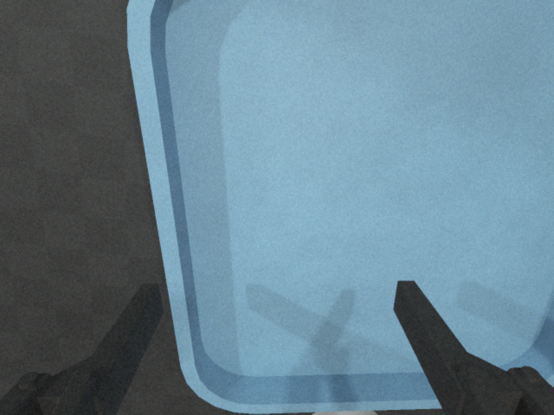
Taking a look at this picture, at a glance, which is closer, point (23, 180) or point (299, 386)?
point (23, 180)

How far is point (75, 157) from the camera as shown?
15.5cm

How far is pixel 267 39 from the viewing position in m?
0.135

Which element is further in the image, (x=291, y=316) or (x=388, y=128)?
(x=291, y=316)

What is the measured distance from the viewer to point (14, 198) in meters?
0.162

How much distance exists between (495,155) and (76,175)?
0.201 meters

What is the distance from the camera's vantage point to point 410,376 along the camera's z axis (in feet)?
0.685

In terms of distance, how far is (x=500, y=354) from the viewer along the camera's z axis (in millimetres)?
208

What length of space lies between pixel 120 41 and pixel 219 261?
111 mm

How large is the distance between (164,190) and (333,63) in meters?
0.090

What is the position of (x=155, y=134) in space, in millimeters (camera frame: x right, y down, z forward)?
(-48, -29, 130)

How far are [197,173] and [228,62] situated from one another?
0.051m

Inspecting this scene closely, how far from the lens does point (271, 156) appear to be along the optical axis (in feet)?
0.505

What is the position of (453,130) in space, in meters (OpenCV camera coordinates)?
(0.081, -0.035, 0.152)

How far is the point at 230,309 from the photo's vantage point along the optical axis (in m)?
0.188

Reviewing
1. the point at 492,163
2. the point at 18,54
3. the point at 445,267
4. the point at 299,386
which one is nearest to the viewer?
the point at 18,54

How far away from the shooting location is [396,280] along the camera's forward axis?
183 mm
